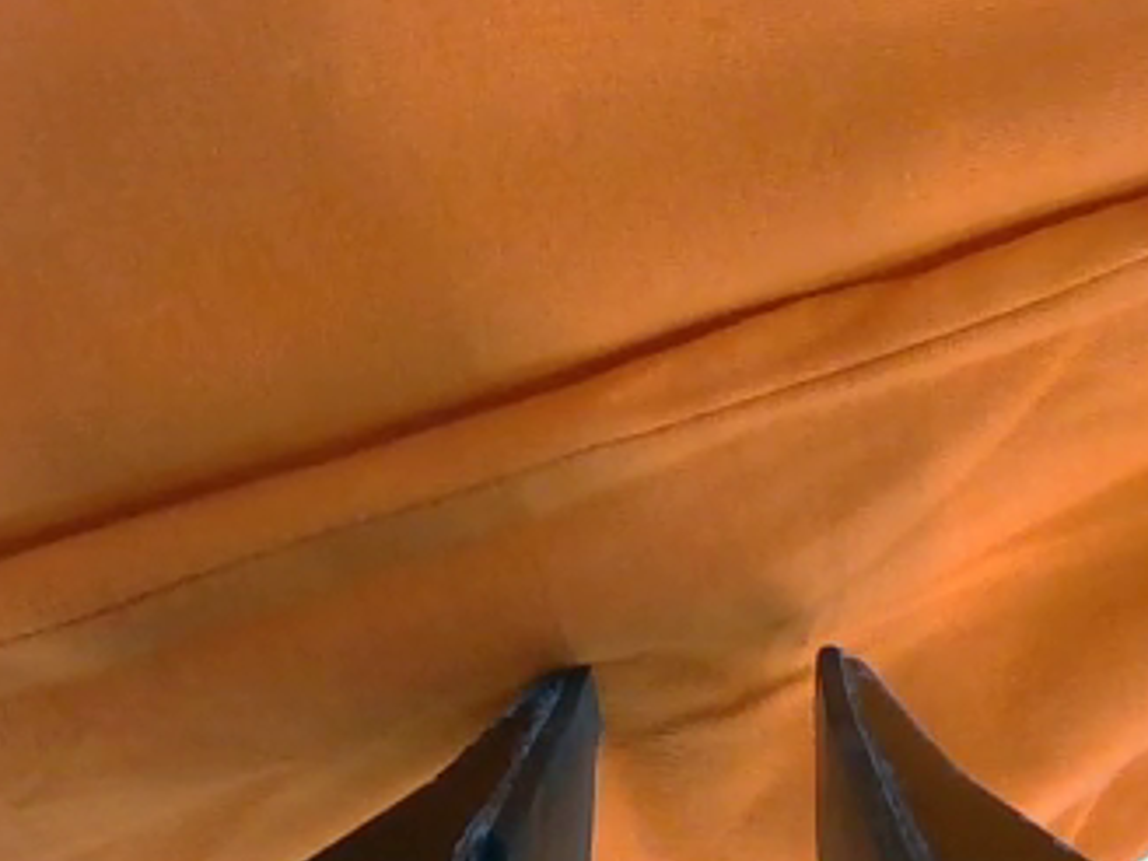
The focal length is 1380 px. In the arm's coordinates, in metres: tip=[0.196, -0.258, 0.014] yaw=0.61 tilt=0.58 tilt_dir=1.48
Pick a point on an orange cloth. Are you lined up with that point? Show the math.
Orange cloth: pixel (281, 222)
Where the gripper would land: (678, 676)
Error right in the image ≈ -0.036 m
Error up in the image ≈ 0.055 m
Image right, in the arm's axes = (cos(yaw), sin(yaw)) = (cos(0.61), sin(0.61)) = (0.820, 0.573)
Image up, in the arm's axes = (-sin(yaw), cos(yaw)) = (-0.573, 0.820)
Move = error right × image right + error up × image up = -0.036 × (0.820, 0.573) + 0.055 × (-0.573, 0.820) = (-0.061, 0.024) m
Goal = tip + move = (0.196, -0.258) + (-0.061, 0.024) = (0.135, -0.234) m
Distance to move = √((-0.061)² + 0.024²) = 0.066 m
Lined up (within 0.02 m)? 0.066 ≥ 0.02, so no
